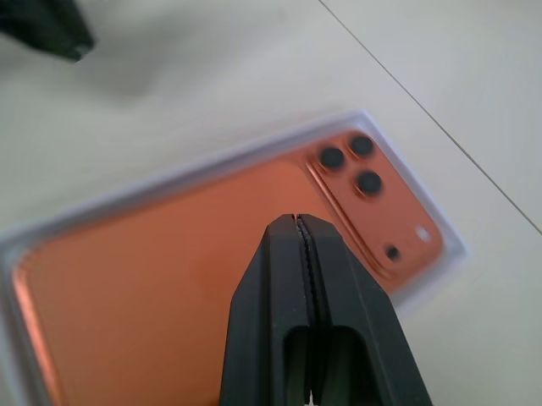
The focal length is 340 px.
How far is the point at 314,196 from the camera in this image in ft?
0.535

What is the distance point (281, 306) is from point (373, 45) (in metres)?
0.244

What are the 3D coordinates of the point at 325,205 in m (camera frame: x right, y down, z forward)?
(0.029, 0.002, 0.162)

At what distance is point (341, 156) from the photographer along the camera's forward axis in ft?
0.578

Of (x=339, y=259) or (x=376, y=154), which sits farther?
(x=376, y=154)

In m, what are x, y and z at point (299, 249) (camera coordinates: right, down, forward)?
(0.007, 0.010, 0.074)

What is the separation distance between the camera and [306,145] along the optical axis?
0.177 metres

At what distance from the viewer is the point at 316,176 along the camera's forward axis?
168 millimetres

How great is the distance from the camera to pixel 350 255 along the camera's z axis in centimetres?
7.3

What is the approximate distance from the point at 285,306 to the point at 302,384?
0.015 meters

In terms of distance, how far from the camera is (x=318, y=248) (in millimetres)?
73

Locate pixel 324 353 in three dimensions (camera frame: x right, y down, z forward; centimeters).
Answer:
(1.1, 2.7, 6.0)

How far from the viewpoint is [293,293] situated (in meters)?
0.063

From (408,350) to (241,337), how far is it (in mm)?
29

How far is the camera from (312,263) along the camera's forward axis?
70mm

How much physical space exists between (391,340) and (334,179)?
11.8cm

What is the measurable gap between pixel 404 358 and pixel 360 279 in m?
0.017

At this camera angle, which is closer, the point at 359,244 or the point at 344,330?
the point at 344,330

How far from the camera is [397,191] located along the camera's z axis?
0.176 meters

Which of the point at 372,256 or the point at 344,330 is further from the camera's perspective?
the point at 372,256

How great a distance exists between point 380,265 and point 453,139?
12.1cm
